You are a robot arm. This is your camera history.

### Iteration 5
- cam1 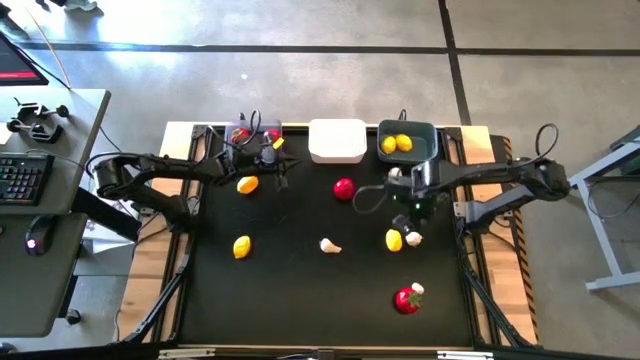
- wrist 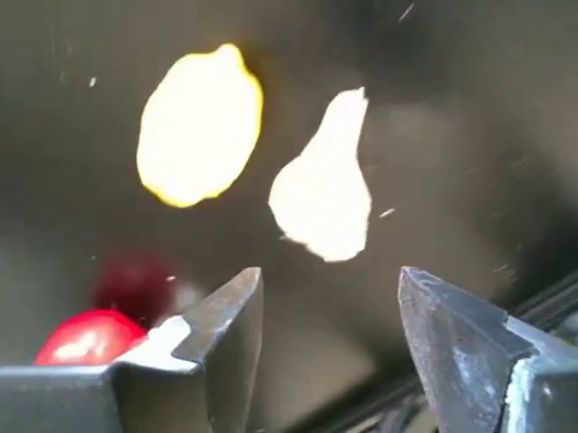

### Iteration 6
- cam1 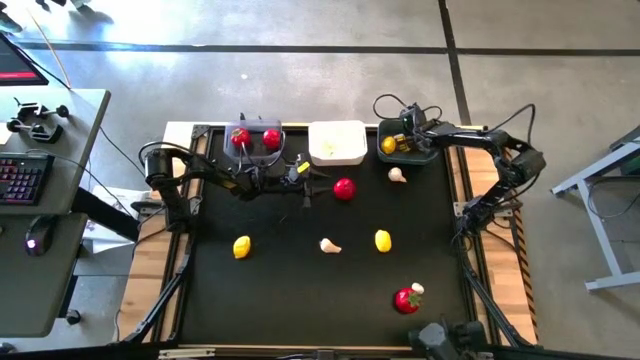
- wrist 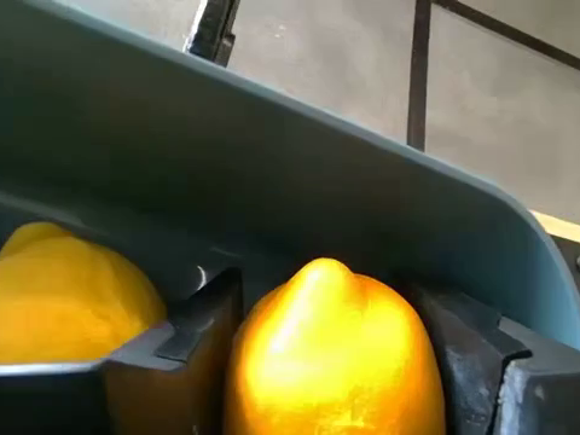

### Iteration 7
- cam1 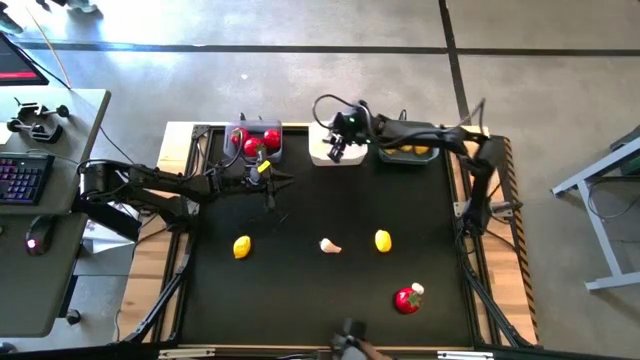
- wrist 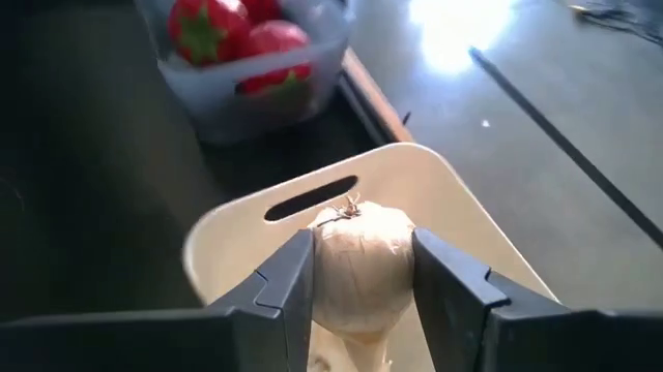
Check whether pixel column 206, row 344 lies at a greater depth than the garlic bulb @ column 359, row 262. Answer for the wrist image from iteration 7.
no
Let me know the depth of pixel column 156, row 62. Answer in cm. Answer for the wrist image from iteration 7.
32.4
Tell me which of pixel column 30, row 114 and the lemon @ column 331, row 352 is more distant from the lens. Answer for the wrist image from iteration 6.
pixel column 30, row 114
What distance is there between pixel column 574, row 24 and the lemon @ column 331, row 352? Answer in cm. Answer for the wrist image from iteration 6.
237.9
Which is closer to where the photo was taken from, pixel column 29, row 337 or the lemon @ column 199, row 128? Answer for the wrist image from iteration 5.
lemon @ column 199, row 128
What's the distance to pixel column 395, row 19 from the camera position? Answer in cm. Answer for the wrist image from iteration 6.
142.1
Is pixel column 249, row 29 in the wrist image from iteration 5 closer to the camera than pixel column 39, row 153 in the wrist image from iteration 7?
yes
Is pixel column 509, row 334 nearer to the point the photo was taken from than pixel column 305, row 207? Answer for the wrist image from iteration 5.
yes
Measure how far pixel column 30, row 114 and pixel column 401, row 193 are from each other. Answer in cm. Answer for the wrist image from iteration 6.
9.5
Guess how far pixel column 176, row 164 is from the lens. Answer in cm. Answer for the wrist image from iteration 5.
16.4
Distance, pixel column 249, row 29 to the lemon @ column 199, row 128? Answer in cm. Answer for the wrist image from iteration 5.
5.2
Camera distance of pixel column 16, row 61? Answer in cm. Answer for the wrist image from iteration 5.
19.0
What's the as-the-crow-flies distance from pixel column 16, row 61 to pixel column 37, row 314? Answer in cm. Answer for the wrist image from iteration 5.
19.0
